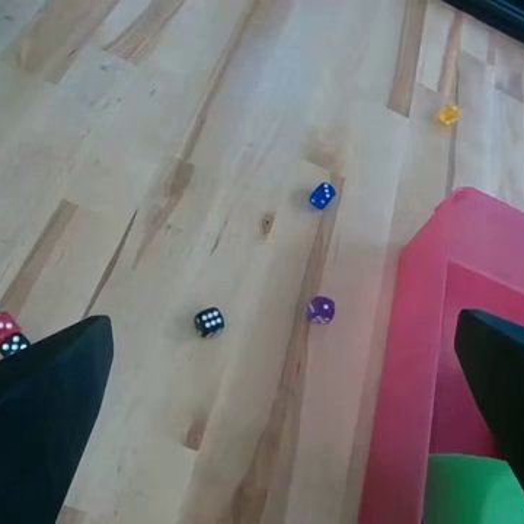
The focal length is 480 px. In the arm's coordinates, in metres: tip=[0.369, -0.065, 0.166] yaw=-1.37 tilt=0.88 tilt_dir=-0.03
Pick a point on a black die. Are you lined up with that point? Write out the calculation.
Black die: at (210, 319)
Where the gripper would land if it went straight down: (184, 442)
Gap right in the image ~ 0.008 m
Gap up in the image ~ 0.067 m
Image right, in the arm's axes = (cos(yaw), sin(yaw)) = (cos(-1.37), sin(-1.37)) = (0.199, -0.980)
Image up, in the arm's axes = (-sin(yaw), cos(yaw)) = (0.980, 0.199)
Move = gap right * image right + gap up * image up = 0.008 * (0.199, -0.980) + 0.067 * (0.980, 0.199) = (0.067, 0.005) m
Goal = tip + move = (0.369, -0.065) + (0.067, 0.005) = (0.436, -0.060) m
Length of the move = sqrt(0.067**2 + 0.005**2) = 0.067 m
Lined up (within 0.02 m)? 0.067 >= 0.02, so no
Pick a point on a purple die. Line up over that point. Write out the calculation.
Purple die: at (319, 304)
Where the gripper would land if it went straight down: (184, 442)
Gap right in the image ~ 0.080 m
Gap up in the image ~ 0.085 m
Image right, in the arm's axes = (cos(yaw), sin(yaw)) = (cos(-1.37), sin(-1.37)) = (0.199, -0.980)
Image up, in the arm's axes = (-sin(yaw), cos(yaw)) = (0.980, 0.199)
Move = gap right * image right + gap up * image up = 0.080 * (0.199, -0.980) + 0.085 * (0.980, 0.199) = (0.099, -0.061) m
Goal = tip + move = (0.369, -0.065) + (0.099, -0.061) = (0.468, -0.126) m
Length of the move = sqrt(0.099**2 + (-0.061)**2) = 0.116 m
Lined up before the move (within 0.02 m)? 0.116 >= 0.02, so no
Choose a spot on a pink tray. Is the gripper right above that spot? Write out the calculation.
Pink tray: at (488, 261)
Where the gripper would land if it went straight down: (184, 442)
Gap right in the image ~ 0.216 m
Gap up in the image ~ 0.134 m
Image right, in the arm's axes = (cos(yaw), sin(yaw)) = (cos(-1.37), sin(-1.37)) = (0.199, -0.980)
Image up, in the arm's axes = (-sin(yaw), cos(yaw)) = (0.980, 0.199)
Move = gap right * image right + gap up * image up = 0.216 * (0.199, -0.980) + 0.134 * (0.980, 0.199) = (0.174, -0.185) m
Goal = tip + move = (0.369, -0.065) + (0.174, -0.185) = (0.543, -0.250) m
Length of the move = sqrt(0.174**2 + (-0.185)**2) = 0.254 m
Lined up (within 0.02 m)? 0.254 >= 0.02, so no
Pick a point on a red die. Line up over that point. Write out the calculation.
Red die: at (2, 326)
Where the gripper would land if it went straight down: (184, 442)
Gap right in the image ~ -0.101 m
Gap up in the image ~ 0.051 m
Image right, in the arm's axes = (cos(yaw), sin(yaw)) = (cos(-1.37), sin(-1.37)) = (0.199, -0.980)
Image up, in the arm's axes = (-sin(yaw), cos(yaw)) = (0.980, 0.199)
Move = gap right * image right + gap up * image up = -0.101 * (0.199, -0.980) + 0.051 * (0.980, 0.199) = (0.030, 0.109) m
Goal = tip + move = (0.369, -0.065) + (0.030, 0.109) = (0.399, 0.044) m
Length of the move = sqrt(0.030**2 + 0.109**2) = 0.113 m
Lined up before the move (within 0.02 m)? 0.113 >= 0.02, so no
